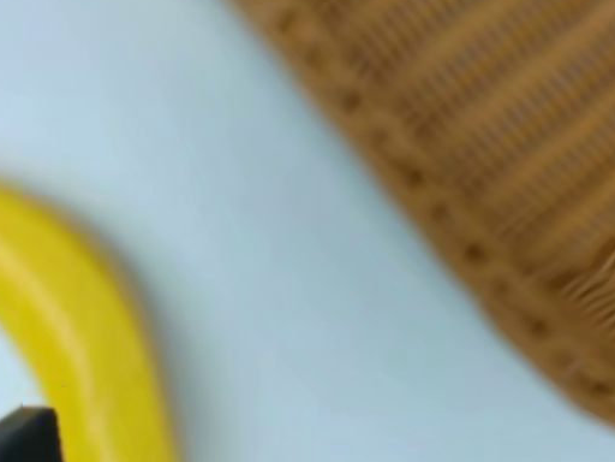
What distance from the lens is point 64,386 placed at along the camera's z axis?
0.706ft

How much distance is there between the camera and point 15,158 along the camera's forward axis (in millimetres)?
230

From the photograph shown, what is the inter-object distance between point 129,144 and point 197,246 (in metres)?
0.039

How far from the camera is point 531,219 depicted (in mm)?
245

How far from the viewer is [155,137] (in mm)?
241

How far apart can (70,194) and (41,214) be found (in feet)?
0.039

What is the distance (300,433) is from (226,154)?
9.8 cm

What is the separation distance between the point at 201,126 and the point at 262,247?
4.5 cm

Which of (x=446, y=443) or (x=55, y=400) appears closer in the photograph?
(x=55, y=400)

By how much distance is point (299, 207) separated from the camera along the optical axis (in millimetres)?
251

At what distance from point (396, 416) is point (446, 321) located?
38 millimetres

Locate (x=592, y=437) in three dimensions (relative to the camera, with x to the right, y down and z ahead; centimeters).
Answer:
(10.9, 7.8, 27.2)

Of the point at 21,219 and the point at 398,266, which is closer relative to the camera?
the point at 21,219

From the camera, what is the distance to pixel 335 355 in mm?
250

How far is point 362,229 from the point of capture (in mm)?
255

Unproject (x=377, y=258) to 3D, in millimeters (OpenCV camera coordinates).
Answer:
(25, 10, 256)

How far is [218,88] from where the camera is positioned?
247 millimetres

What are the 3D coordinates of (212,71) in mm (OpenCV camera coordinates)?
(-32, -53, 247)

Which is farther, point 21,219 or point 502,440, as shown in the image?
point 502,440

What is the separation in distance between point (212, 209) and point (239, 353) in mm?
49

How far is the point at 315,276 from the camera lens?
25.0 cm
